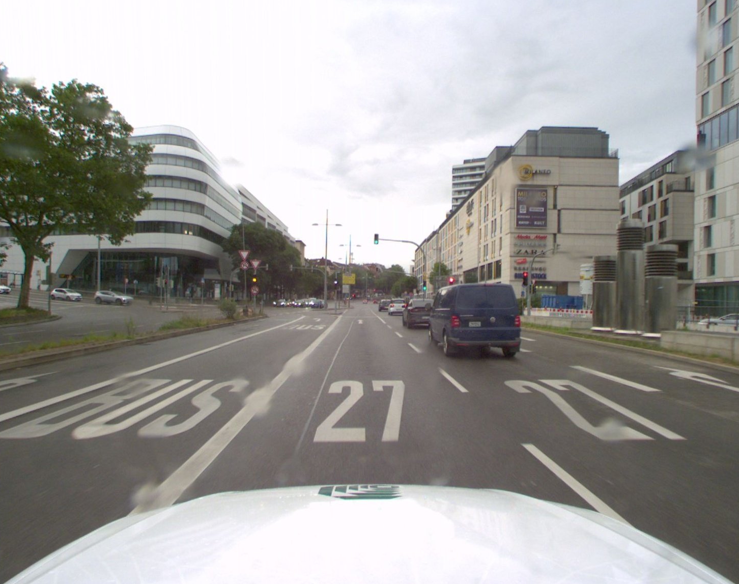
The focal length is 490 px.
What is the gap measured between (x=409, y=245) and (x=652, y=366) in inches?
1523

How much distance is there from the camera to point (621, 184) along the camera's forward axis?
68.4m

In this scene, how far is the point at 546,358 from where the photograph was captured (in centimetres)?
1274

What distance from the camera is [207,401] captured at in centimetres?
734

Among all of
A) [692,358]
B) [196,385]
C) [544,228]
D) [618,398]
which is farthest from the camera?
[544,228]

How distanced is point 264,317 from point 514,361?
2999 cm

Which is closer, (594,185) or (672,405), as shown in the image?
(672,405)

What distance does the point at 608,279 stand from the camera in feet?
63.9

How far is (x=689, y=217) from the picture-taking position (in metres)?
68.5

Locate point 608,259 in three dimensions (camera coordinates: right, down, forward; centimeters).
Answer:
(916, -121, 1940)

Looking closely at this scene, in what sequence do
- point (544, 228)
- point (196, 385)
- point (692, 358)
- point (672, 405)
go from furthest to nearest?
point (544, 228) → point (692, 358) → point (196, 385) → point (672, 405)

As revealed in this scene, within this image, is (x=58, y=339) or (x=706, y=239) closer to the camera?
(x=58, y=339)

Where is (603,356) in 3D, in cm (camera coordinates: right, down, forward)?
(610, 167, 1317)

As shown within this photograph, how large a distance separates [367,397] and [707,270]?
183 ft

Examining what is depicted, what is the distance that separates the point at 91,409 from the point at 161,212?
254 feet

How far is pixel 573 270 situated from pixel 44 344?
214 ft

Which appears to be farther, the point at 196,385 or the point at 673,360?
the point at 673,360

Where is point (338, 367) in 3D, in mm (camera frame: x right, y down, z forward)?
(-725, 1711, 11291)

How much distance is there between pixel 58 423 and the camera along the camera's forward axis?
595cm

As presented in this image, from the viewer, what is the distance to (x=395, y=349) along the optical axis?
50.8 ft

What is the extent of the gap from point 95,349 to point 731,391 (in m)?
15.0

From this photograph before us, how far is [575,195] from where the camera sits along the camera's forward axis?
6803 centimetres

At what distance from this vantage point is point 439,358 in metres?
12.9
